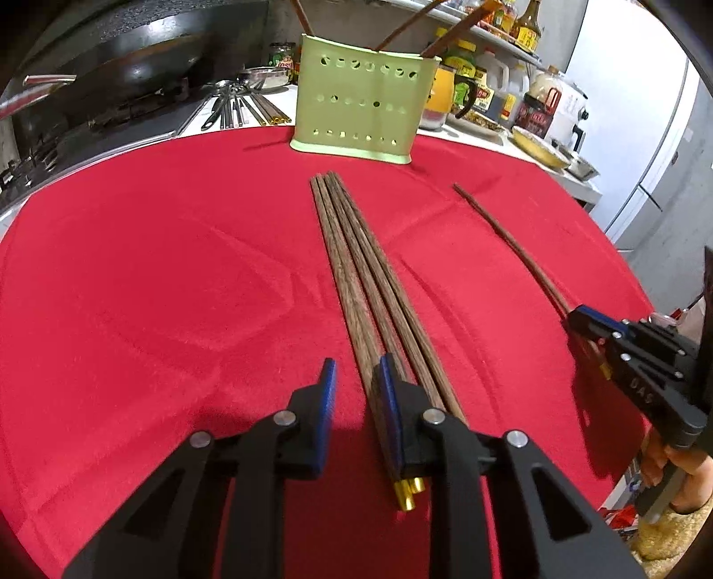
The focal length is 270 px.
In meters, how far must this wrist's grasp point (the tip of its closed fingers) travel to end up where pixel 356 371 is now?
0.006

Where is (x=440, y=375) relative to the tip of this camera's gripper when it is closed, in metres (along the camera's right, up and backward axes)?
(0.045, -0.005, -0.007)

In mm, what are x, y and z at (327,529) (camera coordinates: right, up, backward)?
(-12, -100, -88)

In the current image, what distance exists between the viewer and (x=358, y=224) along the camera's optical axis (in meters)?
0.199

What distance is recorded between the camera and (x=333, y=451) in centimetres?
11.1

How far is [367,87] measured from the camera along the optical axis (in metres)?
0.211

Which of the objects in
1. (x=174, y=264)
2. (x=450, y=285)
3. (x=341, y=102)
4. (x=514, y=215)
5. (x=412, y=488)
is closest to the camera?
(x=412, y=488)

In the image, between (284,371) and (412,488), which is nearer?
(412,488)

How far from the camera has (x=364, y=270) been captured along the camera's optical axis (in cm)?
17.3

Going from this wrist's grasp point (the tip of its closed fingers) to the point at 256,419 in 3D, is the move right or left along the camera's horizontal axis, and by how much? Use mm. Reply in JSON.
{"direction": "left", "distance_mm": 46}

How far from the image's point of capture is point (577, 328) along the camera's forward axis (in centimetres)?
16.8

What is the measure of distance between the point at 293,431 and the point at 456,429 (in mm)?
48

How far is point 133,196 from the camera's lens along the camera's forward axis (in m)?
0.188

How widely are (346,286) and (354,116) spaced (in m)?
0.197

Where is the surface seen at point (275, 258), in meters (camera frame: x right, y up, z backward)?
(-0.052, 0.027, -0.171)

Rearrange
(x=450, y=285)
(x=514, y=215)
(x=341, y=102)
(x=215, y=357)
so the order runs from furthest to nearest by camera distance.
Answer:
(x=514, y=215)
(x=341, y=102)
(x=450, y=285)
(x=215, y=357)

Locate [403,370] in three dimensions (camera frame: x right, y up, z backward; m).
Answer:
(0.025, -0.036, -0.137)

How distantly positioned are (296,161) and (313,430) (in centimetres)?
25.6

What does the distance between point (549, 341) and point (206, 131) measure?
47.3cm

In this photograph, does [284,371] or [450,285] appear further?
[450,285]

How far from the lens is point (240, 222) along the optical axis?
18.6 cm

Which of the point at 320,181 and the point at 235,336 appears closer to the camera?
the point at 235,336

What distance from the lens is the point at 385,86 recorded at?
210 mm

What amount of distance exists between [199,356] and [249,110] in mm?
437

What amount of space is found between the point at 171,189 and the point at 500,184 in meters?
0.395

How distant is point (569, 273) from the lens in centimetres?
23.3

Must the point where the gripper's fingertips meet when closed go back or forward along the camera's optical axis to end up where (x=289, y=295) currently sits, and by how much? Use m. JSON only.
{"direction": "forward", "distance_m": 0.026}
